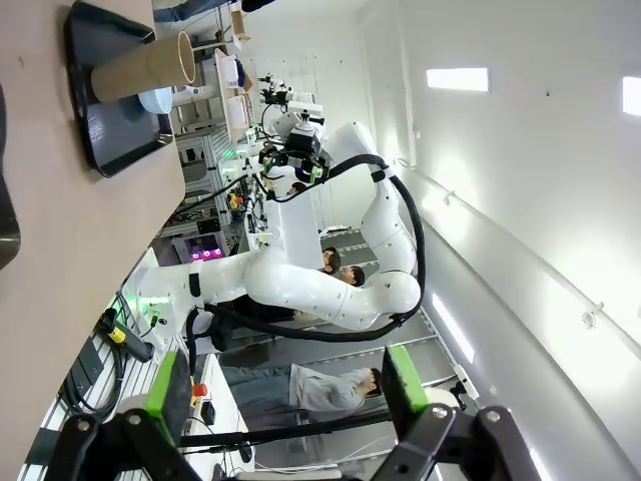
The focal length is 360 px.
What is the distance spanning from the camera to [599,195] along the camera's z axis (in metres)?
1.741

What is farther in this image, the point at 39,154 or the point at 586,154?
the point at 586,154

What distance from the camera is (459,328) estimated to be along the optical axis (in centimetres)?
410.1

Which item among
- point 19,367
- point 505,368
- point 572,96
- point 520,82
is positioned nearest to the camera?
point 19,367

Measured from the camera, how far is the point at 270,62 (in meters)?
4.262

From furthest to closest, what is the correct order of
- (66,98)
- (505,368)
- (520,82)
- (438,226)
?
(438,226) → (505,368) → (520,82) → (66,98)

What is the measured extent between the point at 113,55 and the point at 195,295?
1.875 feet

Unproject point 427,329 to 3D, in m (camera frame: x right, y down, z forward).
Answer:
(1.688, 1.201, 5.128)

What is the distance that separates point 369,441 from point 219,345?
95.09 inches

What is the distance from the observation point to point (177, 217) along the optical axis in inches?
99.96

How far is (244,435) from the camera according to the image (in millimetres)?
587

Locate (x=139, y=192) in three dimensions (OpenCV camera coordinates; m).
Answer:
(-0.336, -0.107, 0.645)

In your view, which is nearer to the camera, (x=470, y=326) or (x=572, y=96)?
(x=572, y=96)

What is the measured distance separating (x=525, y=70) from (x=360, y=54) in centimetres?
282.7

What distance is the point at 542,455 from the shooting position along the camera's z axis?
254.1cm

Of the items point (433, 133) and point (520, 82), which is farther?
point (433, 133)

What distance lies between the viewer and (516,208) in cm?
265.5

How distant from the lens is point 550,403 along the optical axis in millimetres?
2466

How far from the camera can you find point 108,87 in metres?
0.460

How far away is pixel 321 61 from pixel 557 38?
327.8 centimetres

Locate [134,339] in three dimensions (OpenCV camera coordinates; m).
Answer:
(-0.388, 0.198, 0.708)

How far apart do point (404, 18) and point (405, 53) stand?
434 mm

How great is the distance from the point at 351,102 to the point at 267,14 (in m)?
1.677
